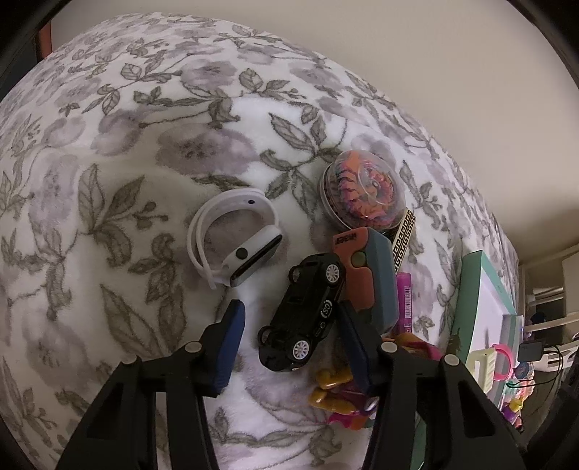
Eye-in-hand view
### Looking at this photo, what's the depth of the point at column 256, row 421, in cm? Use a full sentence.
From the viewpoint of this photo, the point at column 256, row 421 is 10.9 cm away.

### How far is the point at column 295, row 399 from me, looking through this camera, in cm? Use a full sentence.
The z-distance from the camera to the point at column 295, row 399 is 12.1 cm.

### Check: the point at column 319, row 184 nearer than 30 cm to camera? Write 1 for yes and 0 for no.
1

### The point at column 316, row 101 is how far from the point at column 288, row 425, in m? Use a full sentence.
The direct distance between the point at column 288, row 425 and the point at column 316, row 101 works out to 0.296 m.

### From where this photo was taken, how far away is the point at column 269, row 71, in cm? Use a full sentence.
The point at column 269, row 71 has a depth from the camera of 19.9 cm.

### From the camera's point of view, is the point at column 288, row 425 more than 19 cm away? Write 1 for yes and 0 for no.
0

